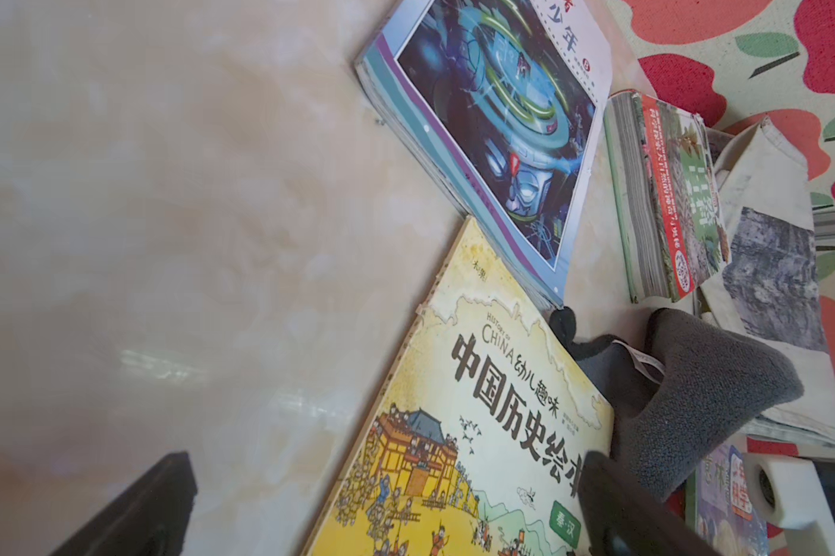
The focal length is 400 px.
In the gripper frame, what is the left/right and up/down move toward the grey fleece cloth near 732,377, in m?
Right: 0.221 m; down: 0.098 m
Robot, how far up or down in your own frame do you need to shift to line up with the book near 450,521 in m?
Down: 0.106 m
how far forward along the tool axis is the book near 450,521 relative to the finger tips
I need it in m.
~0.050 m
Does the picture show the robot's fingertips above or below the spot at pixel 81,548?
Above
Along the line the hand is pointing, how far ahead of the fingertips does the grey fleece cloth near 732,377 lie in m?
~0.128 m
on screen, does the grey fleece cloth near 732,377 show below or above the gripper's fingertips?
Above
